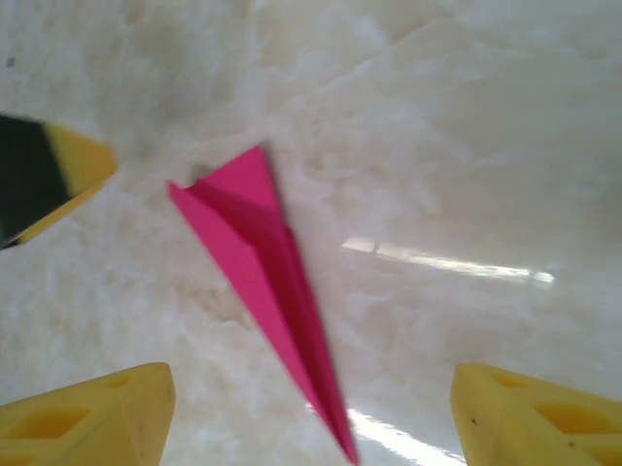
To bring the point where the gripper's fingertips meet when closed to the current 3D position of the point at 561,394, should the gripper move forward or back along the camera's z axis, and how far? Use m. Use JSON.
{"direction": "back", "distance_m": 0.022}

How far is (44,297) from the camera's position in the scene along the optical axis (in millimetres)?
395

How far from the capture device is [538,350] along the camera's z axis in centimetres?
15.7

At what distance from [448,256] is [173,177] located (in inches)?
8.17

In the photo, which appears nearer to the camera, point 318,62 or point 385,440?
point 385,440

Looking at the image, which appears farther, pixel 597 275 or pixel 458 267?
pixel 458 267

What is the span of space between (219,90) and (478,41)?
0.547 feet

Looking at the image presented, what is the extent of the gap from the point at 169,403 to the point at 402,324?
0.12 m

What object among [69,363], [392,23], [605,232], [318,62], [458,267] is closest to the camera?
[605,232]

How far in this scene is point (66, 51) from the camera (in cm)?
38.5

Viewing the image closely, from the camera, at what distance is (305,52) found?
225 mm

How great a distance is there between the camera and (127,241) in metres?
0.32

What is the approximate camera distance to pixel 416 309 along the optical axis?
0.18 m

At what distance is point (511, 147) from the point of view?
16.5 cm

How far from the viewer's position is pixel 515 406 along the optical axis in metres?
0.07

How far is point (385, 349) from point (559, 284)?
83 mm

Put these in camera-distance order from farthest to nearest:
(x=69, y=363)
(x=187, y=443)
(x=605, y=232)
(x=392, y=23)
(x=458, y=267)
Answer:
(x=69, y=363), (x=187, y=443), (x=392, y=23), (x=458, y=267), (x=605, y=232)

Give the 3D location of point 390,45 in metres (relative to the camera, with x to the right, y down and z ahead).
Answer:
(0.041, -0.099, 0.196)

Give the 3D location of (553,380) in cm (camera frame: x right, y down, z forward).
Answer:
(9.8, 5.8, 15.3)

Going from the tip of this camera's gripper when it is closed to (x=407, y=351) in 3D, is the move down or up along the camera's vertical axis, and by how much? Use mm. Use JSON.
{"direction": "down", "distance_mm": 21}

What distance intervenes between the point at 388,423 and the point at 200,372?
137mm

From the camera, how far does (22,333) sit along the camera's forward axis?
421 mm

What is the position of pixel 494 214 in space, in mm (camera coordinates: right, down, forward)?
(81, -10, 168)

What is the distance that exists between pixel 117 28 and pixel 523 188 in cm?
35.6

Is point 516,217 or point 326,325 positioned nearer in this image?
point 516,217

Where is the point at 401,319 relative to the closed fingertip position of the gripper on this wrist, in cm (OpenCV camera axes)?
(4.4, 0.6, 9.5)

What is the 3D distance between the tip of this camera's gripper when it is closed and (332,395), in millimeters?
122
